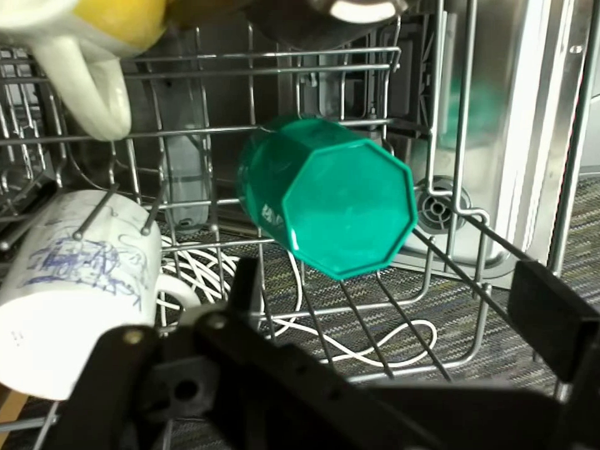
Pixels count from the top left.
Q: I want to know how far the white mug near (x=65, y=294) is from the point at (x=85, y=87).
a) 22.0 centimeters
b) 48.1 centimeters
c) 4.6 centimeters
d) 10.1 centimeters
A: d) 10.1 centimeters
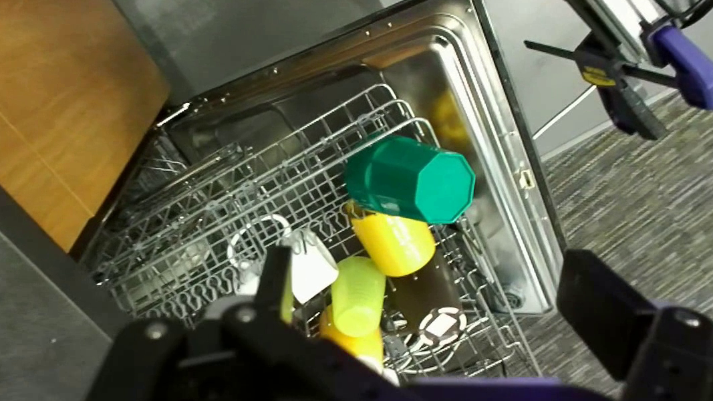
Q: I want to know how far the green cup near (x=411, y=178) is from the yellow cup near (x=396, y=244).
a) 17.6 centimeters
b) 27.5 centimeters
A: a) 17.6 centimeters
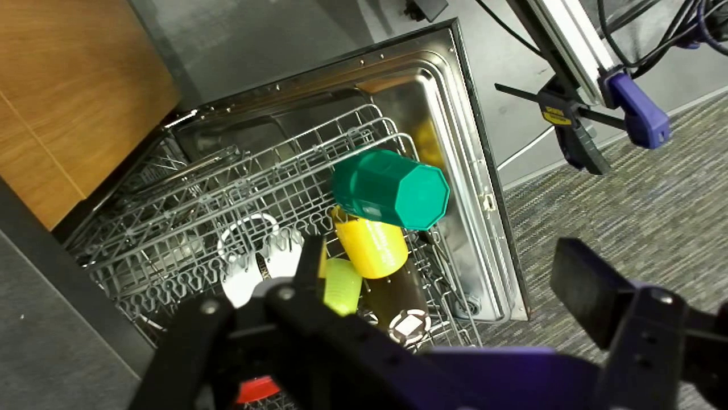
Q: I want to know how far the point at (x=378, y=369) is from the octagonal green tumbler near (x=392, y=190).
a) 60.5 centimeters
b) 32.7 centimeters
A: b) 32.7 centimeters
